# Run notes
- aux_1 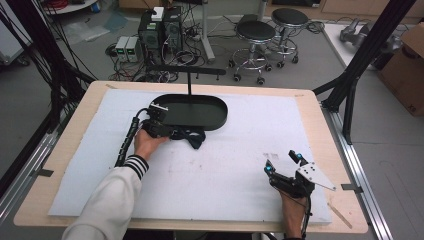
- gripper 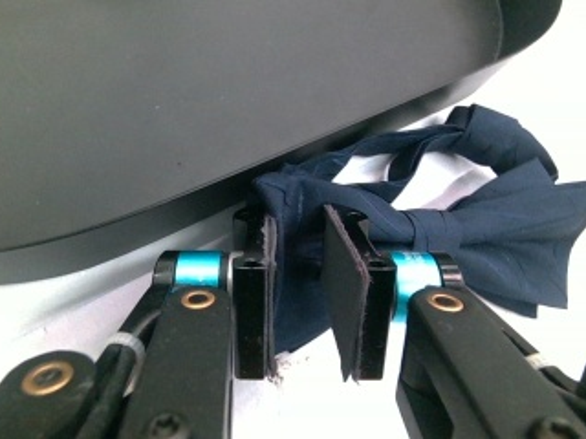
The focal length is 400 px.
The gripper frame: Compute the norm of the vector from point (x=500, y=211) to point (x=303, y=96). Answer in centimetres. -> Roughly 7.3 centimeters in a straight line.
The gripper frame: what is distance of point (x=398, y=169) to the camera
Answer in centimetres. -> Close to 13.8 centimeters.
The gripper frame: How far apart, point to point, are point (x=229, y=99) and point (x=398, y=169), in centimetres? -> Best guess: 6.1 centimeters.
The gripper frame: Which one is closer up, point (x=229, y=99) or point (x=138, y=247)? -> Point (x=138, y=247) is closer.
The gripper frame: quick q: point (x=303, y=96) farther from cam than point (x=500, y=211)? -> yes
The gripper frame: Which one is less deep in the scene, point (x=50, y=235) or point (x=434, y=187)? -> Point (x=50, y=235) is nearer the lens.
